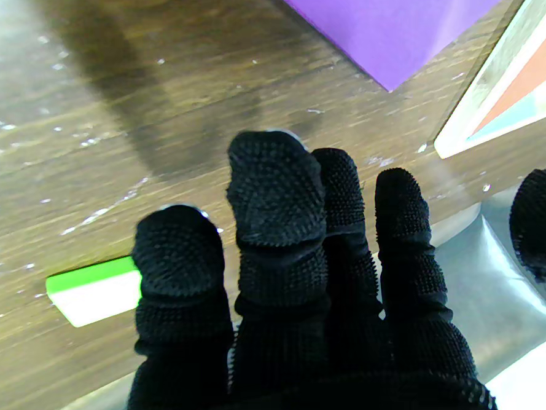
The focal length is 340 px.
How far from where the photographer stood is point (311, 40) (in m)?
0.095

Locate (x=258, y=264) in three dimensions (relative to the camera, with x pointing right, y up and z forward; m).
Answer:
(-0.003, -0.012, 0.072)

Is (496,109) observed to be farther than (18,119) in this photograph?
Yes

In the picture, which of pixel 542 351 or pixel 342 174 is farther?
pixel 542 351

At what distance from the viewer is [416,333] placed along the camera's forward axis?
0.325 ft

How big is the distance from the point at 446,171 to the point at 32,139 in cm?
26.4

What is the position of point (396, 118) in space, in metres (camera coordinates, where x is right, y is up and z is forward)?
(0.059, 0.041, 0.153)

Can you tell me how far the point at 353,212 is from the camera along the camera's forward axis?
0.334 ft

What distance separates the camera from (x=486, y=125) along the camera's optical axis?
0.178 meters

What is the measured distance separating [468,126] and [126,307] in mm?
208

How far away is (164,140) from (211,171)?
26mm

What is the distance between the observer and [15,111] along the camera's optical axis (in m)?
0.084

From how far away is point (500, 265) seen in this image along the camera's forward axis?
0.435 metres

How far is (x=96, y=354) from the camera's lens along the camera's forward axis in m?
0.287

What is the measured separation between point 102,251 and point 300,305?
0.362 feet

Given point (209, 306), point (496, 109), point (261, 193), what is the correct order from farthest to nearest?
point (496, 109), point (209, 306), point (261, 193)

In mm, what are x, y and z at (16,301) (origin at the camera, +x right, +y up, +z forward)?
(-107, -41, 161)

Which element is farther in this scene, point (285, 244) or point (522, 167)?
point (522, 167)

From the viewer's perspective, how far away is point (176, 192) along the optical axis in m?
0.136

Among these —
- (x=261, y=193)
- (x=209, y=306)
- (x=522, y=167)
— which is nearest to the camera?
(x=261, y=193)

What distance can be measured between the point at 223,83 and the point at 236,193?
0.044 m

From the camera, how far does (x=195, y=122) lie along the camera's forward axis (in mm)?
108

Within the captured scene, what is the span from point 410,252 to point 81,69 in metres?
0.104
